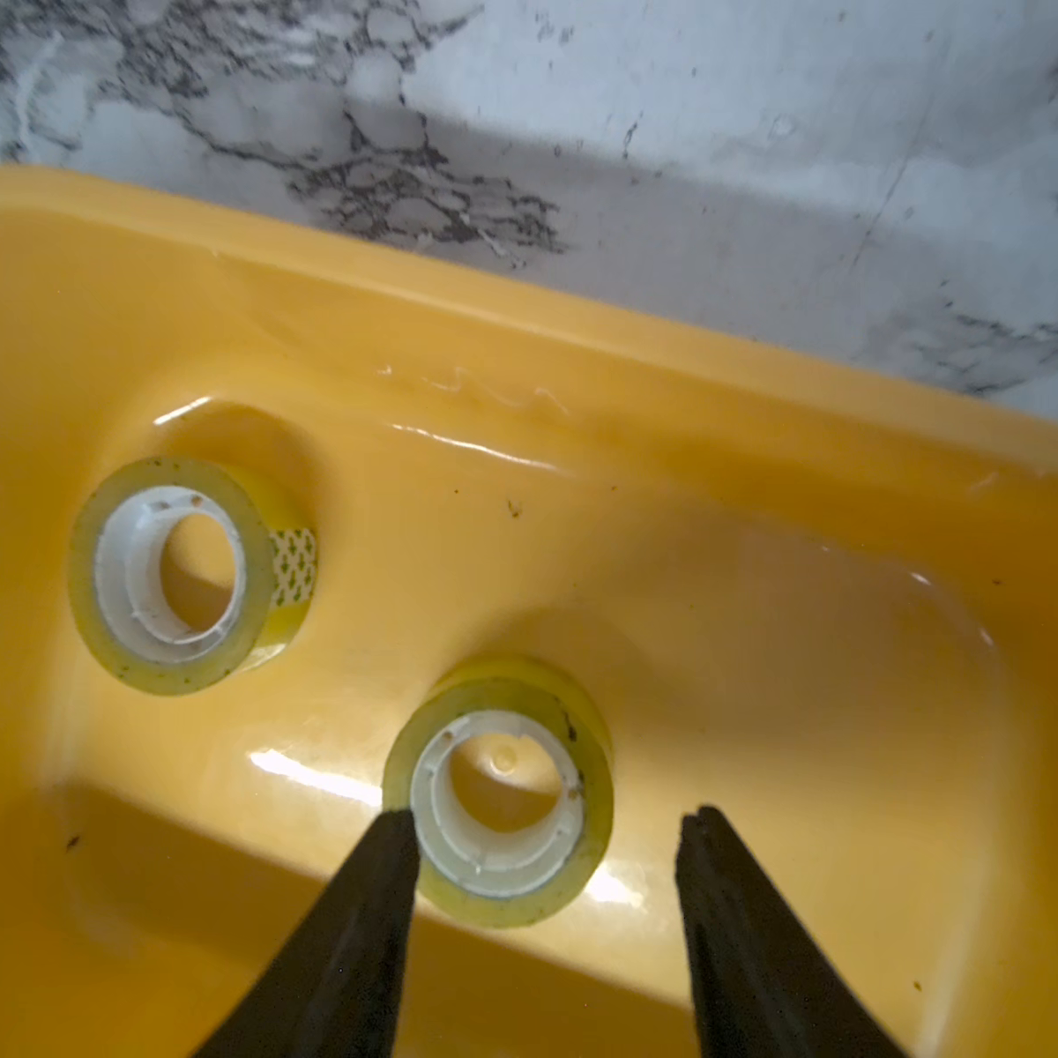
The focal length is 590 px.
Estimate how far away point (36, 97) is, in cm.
15.3
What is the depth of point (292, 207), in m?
0.147
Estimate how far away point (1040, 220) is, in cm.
13.4
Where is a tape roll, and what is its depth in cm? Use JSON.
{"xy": [153, 651], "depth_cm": 12.8}
